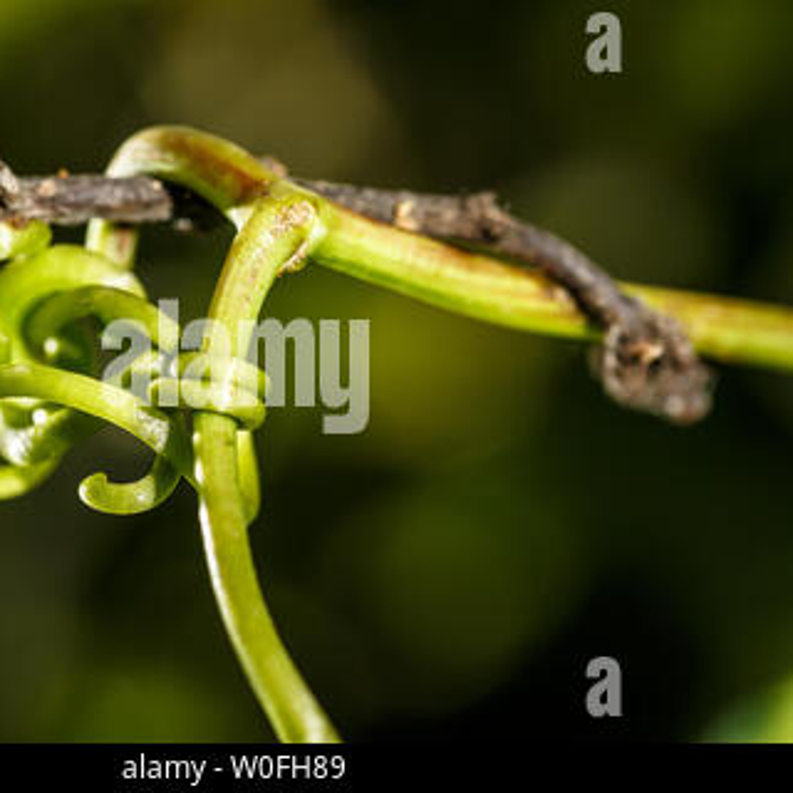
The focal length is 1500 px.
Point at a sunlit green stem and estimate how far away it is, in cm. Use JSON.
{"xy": [224, 472], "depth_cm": 7.7}
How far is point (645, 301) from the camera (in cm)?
10.0
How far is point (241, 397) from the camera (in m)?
0.078
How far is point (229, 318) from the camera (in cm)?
7.9
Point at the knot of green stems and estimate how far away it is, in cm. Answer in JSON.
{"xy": [50, 358], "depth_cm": 9.4}
